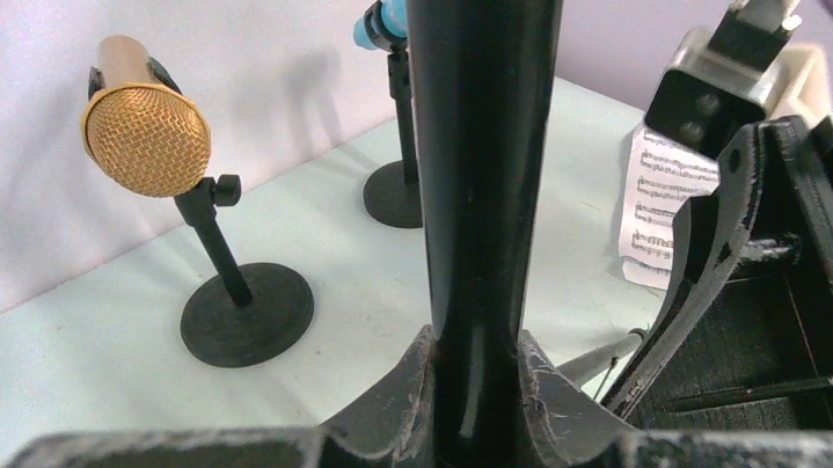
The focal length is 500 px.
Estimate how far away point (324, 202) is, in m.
0.560
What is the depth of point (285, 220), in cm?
53.6
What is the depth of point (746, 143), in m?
0.149
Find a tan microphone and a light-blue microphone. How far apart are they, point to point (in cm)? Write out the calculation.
Tan microphone: at (145, 126), depth ≈ 20.5 cm
Light-blue microphone: at (394, 29), depth ≈ 40.0 cm
Gap across the image ≈ 15.4 cm
Depth gap = 40.0 - 20.5 = 19.5 cm
Distance = sqrt(gap across the image^2 + depth gap^2) = sqrt(15.4^2 + 19.5^2) = 24.8 cm
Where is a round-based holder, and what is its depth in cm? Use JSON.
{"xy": [236, 336], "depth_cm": 41.5}
